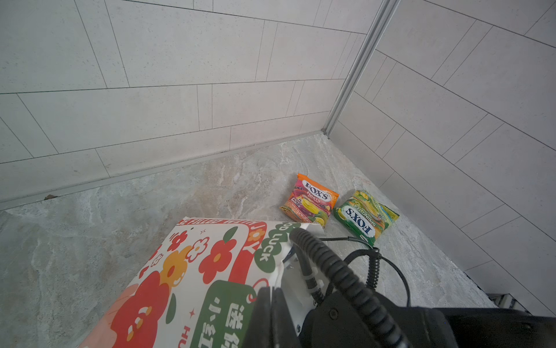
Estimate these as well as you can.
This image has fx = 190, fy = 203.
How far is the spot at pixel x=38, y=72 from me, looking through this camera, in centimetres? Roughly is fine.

approximately 31 cm

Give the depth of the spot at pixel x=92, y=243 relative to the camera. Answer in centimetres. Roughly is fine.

approximately 38 cm

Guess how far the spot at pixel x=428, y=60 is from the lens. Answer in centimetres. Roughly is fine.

approximately 54 cm

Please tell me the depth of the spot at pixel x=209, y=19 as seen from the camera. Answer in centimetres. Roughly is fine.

approximately 39 cm

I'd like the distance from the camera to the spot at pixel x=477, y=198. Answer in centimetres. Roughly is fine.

approximately 53 cm

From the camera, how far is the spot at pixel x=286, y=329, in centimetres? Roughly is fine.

approximately 6 cm

